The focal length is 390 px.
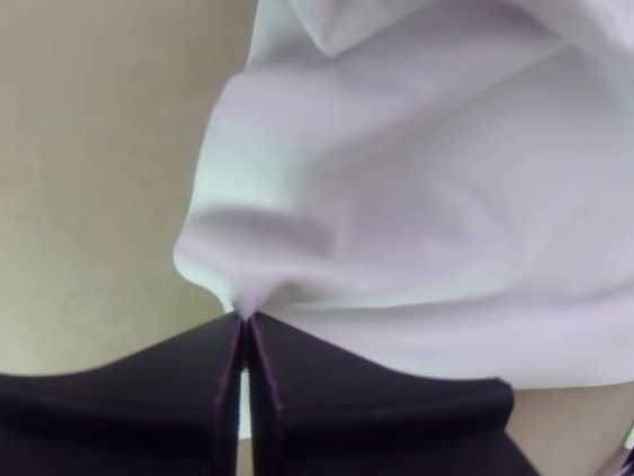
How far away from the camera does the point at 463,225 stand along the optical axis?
0.471 feet

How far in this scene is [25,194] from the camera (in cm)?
10.7

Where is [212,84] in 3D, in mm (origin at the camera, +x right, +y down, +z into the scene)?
(-33, -50, 116)

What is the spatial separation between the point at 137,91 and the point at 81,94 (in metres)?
0.020

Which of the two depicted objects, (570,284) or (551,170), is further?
(570,284)

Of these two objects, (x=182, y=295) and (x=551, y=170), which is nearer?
(x=182, y=295)

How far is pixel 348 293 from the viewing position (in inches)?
5.39

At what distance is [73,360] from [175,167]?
88 millimetres

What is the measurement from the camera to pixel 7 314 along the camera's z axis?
0.114m

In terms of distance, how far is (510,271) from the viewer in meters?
0.158

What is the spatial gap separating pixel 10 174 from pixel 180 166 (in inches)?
2.54

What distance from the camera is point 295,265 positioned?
128 millimetres

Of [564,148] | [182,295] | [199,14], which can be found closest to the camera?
[199,14]

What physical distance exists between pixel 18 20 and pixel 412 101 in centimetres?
14.5

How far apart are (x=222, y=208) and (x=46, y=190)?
64 mm

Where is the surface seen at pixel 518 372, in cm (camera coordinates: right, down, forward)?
(10.9, 7.0, 17.6)

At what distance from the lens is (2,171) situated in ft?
0.337

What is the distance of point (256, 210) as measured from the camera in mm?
122

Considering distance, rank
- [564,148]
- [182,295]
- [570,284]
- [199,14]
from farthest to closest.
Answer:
[570,284], [564,148], [182,295], [199,14]

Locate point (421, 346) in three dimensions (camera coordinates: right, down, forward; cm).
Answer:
(4.5, 4.5, 15.4)

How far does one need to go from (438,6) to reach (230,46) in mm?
77

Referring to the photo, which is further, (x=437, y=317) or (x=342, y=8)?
(x=437, y=317)

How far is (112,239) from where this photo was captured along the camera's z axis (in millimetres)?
119
